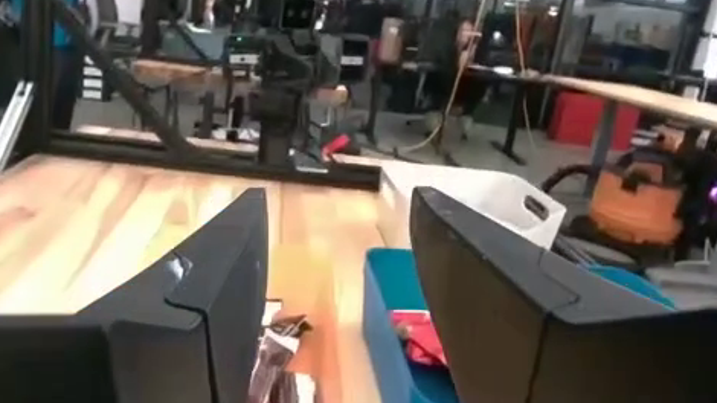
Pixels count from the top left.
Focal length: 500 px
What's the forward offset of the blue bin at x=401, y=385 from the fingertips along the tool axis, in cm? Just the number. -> 12.3
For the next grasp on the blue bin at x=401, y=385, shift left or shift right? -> right
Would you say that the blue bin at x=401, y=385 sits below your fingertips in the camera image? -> yes
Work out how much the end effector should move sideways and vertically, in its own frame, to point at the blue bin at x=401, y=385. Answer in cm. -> right 4.5, down 18.6
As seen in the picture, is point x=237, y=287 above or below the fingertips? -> below
